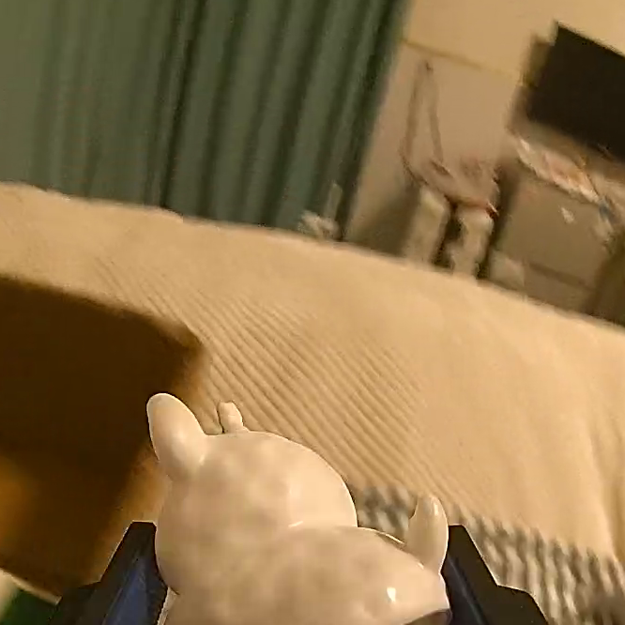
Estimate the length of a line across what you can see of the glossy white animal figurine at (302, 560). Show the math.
Real size ~ 5.3 cm
Edges: (160, 569), (444, 552)
Size in the image = sqrt((444 - 160)**2 + (569 - 552)**2) = 285 px
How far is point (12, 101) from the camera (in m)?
1.218
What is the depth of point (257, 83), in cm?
211.0
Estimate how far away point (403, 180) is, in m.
2.163
